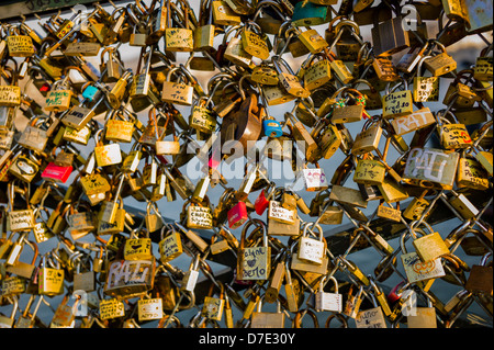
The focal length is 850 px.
spatial distance the pink padlock at (56, 172) to the white padlock at (328, 298) (centimeters) = 46.2
the padlock at (254, 255) span across (centimeters) = 4.2
the padlock at (254, 255) long side (centimeters) = 7.8
the white padlock at (328, 298) vs the pink padlock at (56, 172) closest = white padlock
the white padlock at (328, 298) width (real) (centimeters) = 3.4
